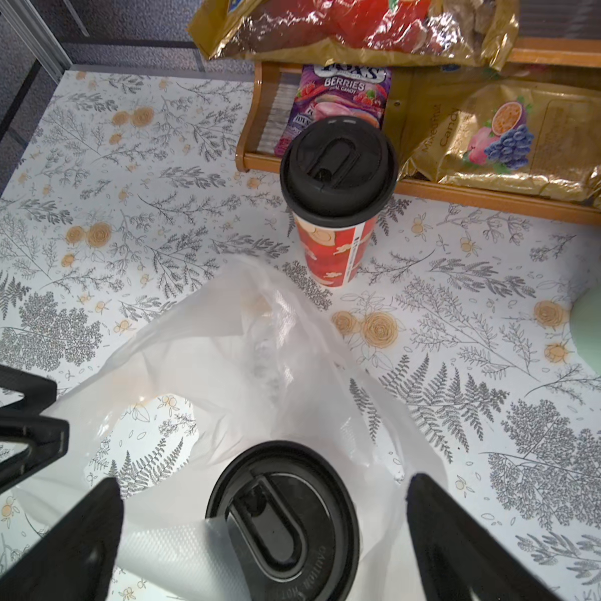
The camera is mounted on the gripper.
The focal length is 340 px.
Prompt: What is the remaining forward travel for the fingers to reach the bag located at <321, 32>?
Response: ~0.276 m.

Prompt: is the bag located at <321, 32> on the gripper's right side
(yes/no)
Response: Yes.

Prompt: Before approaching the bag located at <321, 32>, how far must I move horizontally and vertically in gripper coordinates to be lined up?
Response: Right: 0.047 m and up: 0.150 m.

